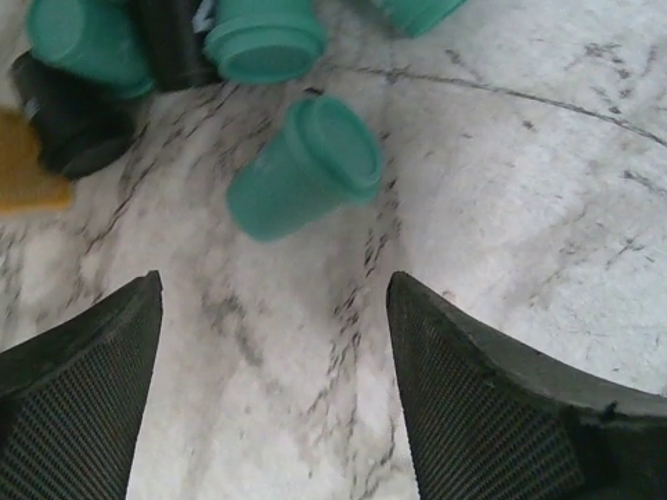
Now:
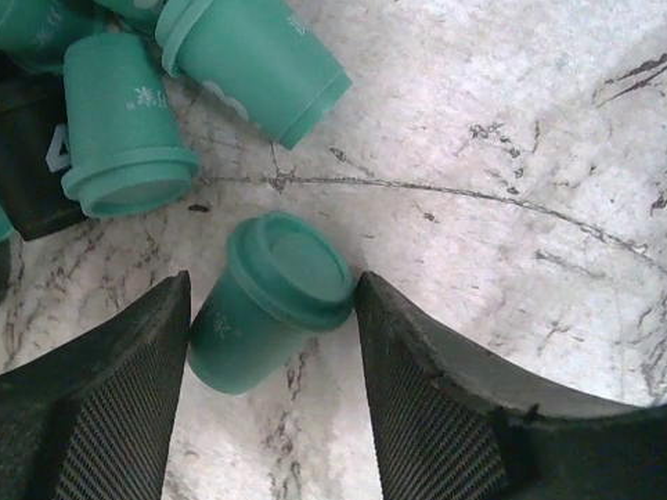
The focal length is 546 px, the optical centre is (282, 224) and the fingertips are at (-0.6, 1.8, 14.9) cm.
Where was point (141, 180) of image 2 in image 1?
[277, 44]
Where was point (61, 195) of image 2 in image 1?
[199, 54]
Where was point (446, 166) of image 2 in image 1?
[554, 80]
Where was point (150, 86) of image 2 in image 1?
out of view
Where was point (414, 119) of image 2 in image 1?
[532, 32]
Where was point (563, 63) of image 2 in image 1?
out of view
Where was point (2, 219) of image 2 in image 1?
[141, 74]
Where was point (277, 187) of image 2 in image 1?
[390, 80]
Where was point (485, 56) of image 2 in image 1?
out of view
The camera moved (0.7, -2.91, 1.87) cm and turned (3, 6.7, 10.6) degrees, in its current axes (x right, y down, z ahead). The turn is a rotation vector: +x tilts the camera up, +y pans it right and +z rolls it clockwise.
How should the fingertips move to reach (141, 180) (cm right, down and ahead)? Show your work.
Same point in image 1: (277, 44)
Lens distortion: small
With the camera's turn undone = (277, 44) rotated by (-3, -6.7, -10.6) degrees = (183, 83)
Parallax in y = 83 - 180 = -97 px
Pixels from centre = 83 - 224 = -141 px
Depth = (focal length × move down - pixels from centre × move ahead) / parallax = (546 × (-2.91) - (-141) × 1.87) / (-97) = (-1588.86 - (-263.67)) / (-97) = -1325.19 / (-97) = 13.7 cm
Right of the camera = (x - centre x) × depth / focal length = (141 - 282) × 13.7 / 546 = -3.5 cm
Down from the camera = (y - centre y) × depth / focal length = (180 - 224) × 13.7 / 546 = -1.1 cm
Offset = (right, down, depth) - fingertips = (-3.5, -1.1, 13.7) - (-0.6, 1.8, 14.9) = (-2.9, -2.9, -1.2) cm
Would closing now pinch that exact spot? no
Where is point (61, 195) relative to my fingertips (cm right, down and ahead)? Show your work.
Same point in image 1: (199, 54)
Lens distortion: small
With the camera's turn undone = (199, 54) rotated by (-3, -6.7, -10.6) degrees = (106, 105)
Parallax in y = 105 - 195 = -90 px
Pixels from centre = 105 - 224 = -119 px
Depth = (focal length × move down - pixels from centre × move ahead) / parallax = (546 × (-2.91) - (-119) × 1.87) / (-90) = (-1588.86 - (-222.53)) / (-90) = -1366.33 / (-90) = 15.2 cm
Right of the camera = (x - centre x) × depth / focal length = (61 - 282) × 15.2 / 546 = -6.2 cm
Down from the camera = (y - centre y) × depth / focal length = (195 - 224) × 15.2 / 546 = -0.8 cm
Offset = (right, down, depth) - fingertips = (-6.2, -0.8, 15.2) - (-0.6, 1.8, 14.9) = (-5.6, -2.6, 0.3) cm
Would closing now pinch that exact spot? no
